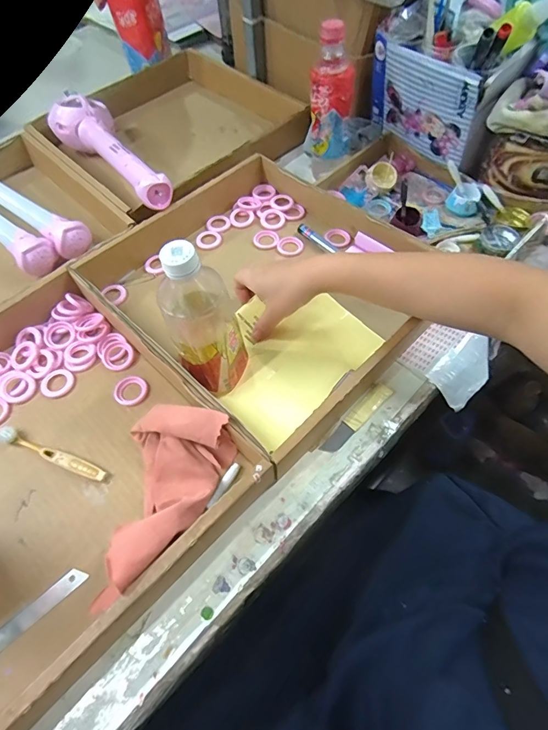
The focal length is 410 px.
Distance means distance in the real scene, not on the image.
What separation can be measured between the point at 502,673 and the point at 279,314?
35.2 cm

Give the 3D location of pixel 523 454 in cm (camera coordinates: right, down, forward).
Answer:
(60.8, 21.7, 98.7)

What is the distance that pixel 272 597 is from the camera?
47.6cm

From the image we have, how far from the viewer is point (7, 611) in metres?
0.359

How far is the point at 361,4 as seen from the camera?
54.9cm

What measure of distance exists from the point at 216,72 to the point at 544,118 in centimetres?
59.5

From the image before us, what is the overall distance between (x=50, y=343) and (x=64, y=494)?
19.3cm

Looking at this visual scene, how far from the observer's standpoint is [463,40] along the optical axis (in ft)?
1.769

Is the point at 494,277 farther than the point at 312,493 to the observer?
No

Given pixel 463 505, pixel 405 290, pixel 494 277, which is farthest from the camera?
pixel 463 505

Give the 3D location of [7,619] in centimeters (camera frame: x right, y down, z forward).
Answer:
(-23.4, 22.4, 35.6)

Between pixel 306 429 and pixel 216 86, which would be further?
pixel 216 86

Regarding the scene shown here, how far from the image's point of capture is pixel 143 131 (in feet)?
2.504

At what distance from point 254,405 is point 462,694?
291mm

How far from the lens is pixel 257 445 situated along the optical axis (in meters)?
0.383

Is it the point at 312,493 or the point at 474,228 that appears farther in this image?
the point at 474,228

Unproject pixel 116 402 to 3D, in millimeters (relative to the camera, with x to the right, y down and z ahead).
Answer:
(-182, 43, 469)

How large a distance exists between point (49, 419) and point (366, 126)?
64.8 cm

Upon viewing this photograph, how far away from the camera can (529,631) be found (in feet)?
0.788

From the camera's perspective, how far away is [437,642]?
1.130 ft

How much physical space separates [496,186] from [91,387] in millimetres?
630

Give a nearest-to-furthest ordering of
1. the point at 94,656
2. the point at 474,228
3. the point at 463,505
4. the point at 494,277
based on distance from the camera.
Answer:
the point at 94,656 < the point at 494,277 < the point at 463,505 < the point at 474,228

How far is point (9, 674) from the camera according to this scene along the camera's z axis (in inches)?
13.00
